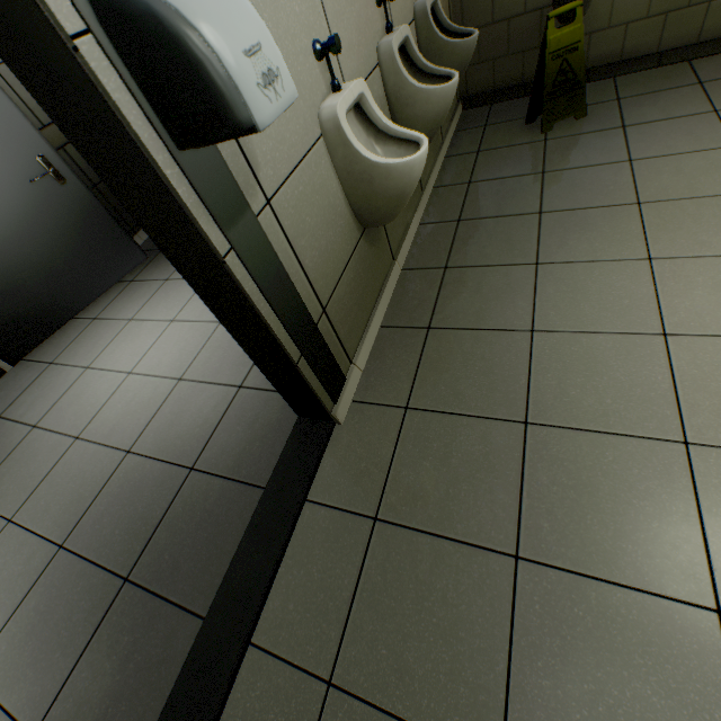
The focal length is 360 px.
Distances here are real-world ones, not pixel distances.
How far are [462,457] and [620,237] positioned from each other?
1520 mm

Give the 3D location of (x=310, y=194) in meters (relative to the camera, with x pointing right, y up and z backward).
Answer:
(-0.19, 0.64, -1.38)

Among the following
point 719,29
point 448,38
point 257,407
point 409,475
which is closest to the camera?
point 409,475

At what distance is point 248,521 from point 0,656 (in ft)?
3.77

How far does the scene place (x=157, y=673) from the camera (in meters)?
1.28

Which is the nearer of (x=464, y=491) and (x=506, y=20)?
(x=464, y=491)

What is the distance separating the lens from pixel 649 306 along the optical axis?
161cm

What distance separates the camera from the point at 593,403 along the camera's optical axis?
4.65ft

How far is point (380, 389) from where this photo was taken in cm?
177

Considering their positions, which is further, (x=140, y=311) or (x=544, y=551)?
(x=140, y=311)

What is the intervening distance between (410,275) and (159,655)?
2136mm

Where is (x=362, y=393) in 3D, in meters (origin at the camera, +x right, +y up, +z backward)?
(0.01, -0.16, -1.79)

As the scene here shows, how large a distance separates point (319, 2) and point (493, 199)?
159 cm

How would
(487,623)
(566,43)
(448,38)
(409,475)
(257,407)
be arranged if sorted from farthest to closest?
(566,43) > (448,38) > (257,407) > (409,475) > (487,623)

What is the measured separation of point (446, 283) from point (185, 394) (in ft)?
5.58

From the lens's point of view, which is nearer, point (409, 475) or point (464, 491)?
point (464, 491)

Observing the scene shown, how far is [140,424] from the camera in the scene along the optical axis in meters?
2.14

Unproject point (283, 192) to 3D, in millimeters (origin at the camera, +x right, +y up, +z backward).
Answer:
(-265, 578, -1236)

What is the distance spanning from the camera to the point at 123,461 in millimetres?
1988

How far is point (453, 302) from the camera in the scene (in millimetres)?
1995

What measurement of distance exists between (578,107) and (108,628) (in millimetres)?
4272

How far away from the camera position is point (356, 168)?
4.90ft

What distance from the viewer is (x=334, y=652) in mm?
1165
